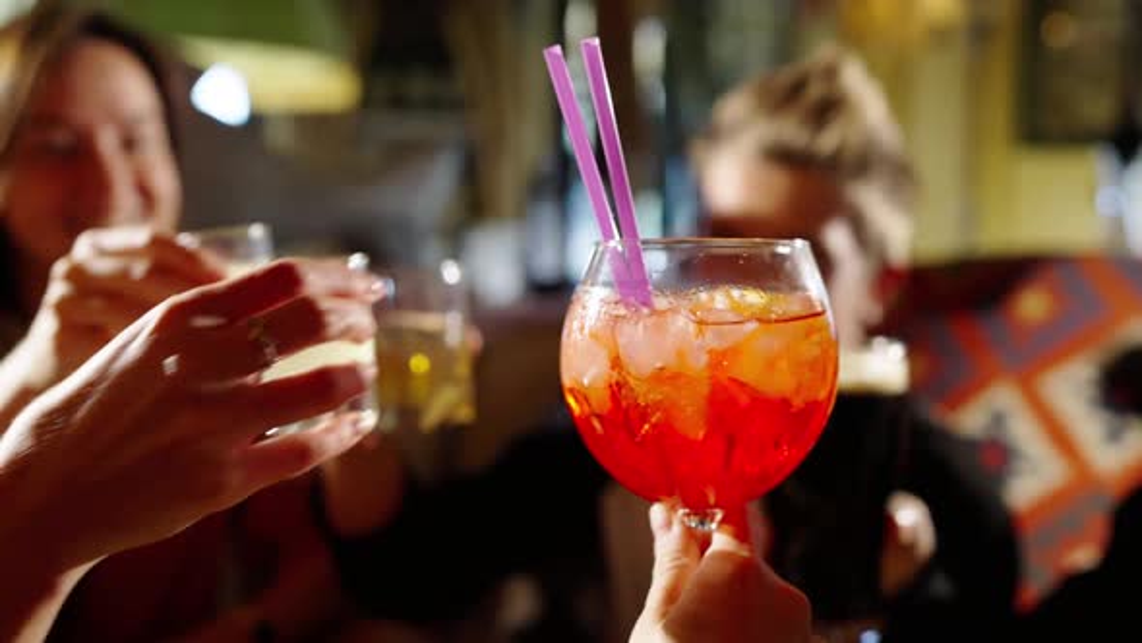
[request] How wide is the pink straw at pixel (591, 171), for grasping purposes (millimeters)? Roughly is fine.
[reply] 7 millimeters
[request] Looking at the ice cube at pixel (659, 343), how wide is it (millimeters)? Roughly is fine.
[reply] 33 millimeters
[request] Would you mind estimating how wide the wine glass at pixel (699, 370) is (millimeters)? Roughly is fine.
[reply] 107 millimeters
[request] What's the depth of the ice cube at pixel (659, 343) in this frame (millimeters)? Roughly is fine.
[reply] 489 millimeters
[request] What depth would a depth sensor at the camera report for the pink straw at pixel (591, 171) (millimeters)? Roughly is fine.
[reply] 510 millimeters
